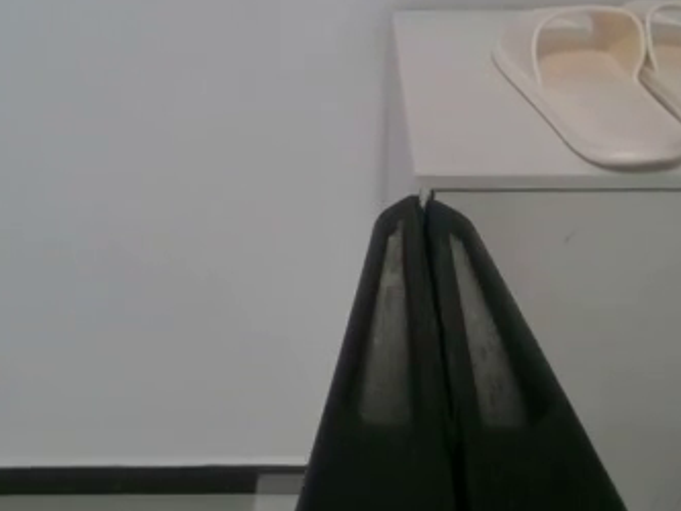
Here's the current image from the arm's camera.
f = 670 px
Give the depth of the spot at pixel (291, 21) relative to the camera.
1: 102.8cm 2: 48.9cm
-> 2: 48.9cm
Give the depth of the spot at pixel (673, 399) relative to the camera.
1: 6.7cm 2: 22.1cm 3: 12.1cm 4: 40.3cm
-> 4: 40.3cm
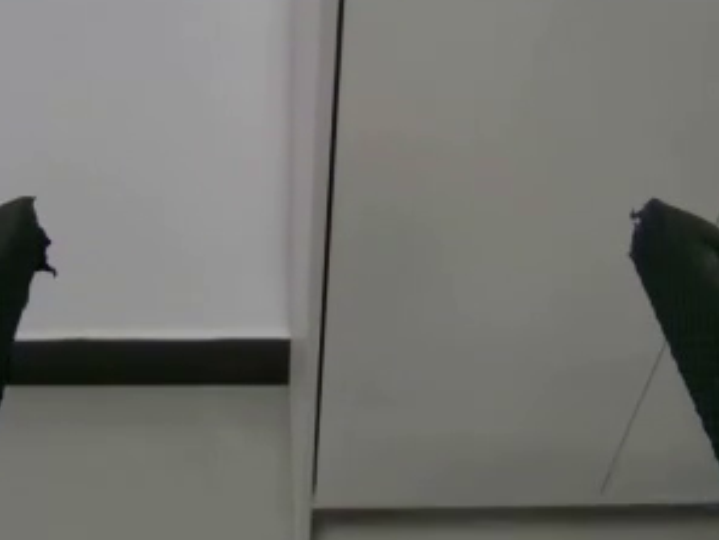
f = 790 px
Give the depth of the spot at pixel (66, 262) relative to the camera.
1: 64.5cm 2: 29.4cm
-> 1: 64.5cm
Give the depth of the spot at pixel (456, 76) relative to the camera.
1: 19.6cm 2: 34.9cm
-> 2: 34.9cm
